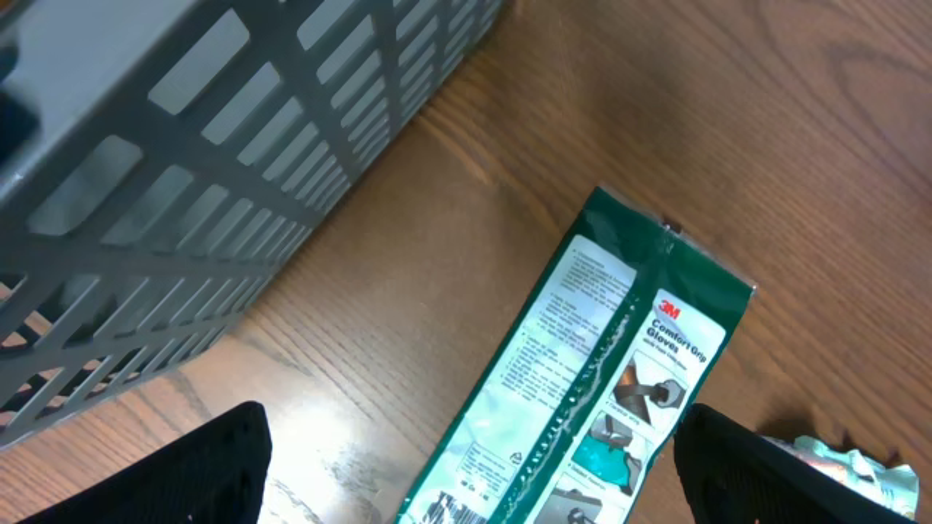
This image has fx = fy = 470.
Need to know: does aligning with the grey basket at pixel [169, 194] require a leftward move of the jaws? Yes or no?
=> yes
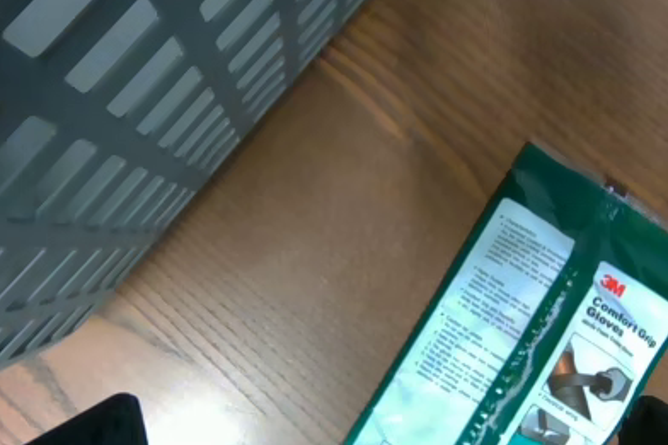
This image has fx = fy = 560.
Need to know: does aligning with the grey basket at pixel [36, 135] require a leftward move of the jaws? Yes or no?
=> yes
